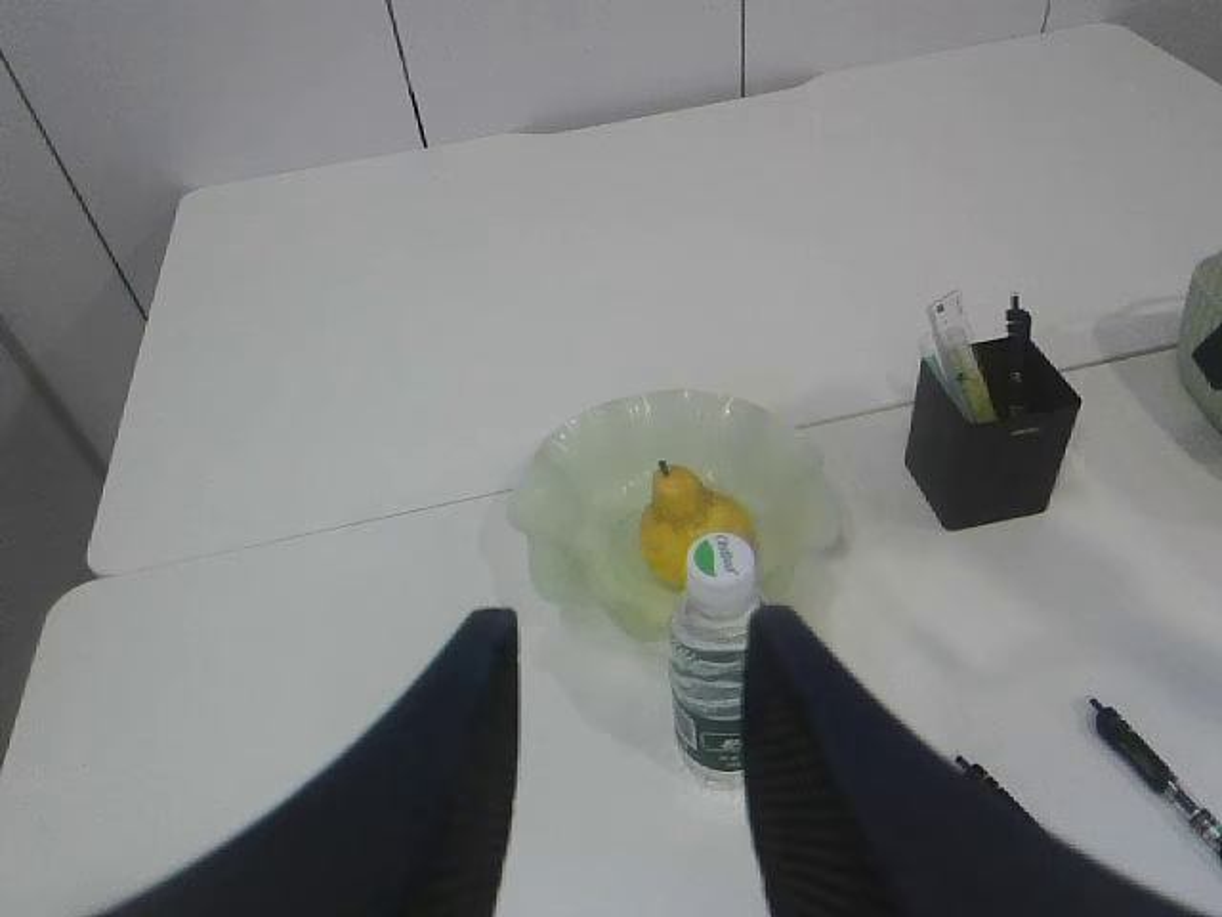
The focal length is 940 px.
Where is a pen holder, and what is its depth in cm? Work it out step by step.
Position in the image: (982, 472)
Endpoints: (974, 524), (1008, 340)
Apparent span = sqrt((1008 - 974)^2 + (524 - 340)^2) = 187 px
True span ≈ 12.6 cm
Distance = focal length * true span / apparent span = 940 * 12.6 / 187 = 63.3 cm
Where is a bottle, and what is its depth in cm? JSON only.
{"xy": [715, 610], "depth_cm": 42.9}
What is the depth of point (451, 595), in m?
0.65
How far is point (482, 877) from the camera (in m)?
0.10
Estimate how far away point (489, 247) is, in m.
0.97
